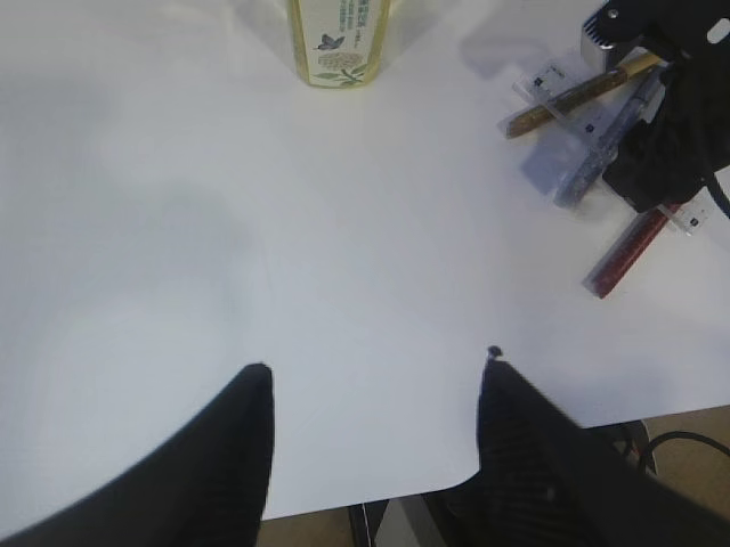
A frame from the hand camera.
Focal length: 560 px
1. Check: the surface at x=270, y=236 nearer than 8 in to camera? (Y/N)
N
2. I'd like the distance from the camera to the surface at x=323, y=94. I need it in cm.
41.0 cm
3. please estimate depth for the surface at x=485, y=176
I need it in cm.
41.3 cm
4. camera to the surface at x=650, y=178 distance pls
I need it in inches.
13.8 in
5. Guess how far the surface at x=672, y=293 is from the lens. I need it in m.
0.414 m
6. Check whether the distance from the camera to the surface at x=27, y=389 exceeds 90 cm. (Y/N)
N
